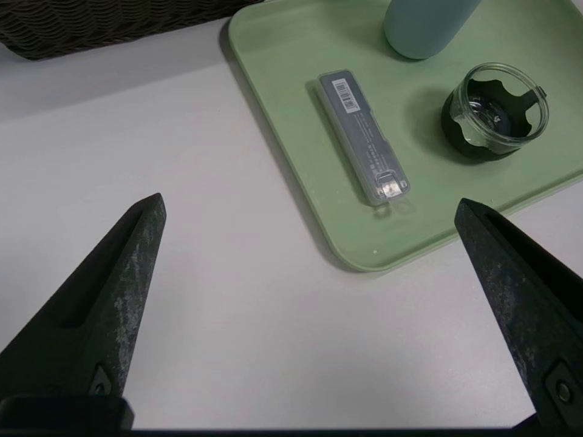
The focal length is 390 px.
Along the camera's viewing axis, the blue-grey tumbler at (425, 28) is 338 mm out.
The dark grey case at (363, 137) is roughly 36 mm across.
The distance separating the dark grey case at (363, 137) and the blue-grey tumbler at (425, 28) is roughly 114 mm.
Along the camera's viewing axis, the dark grey case at (363, 137) is 327 mm out.
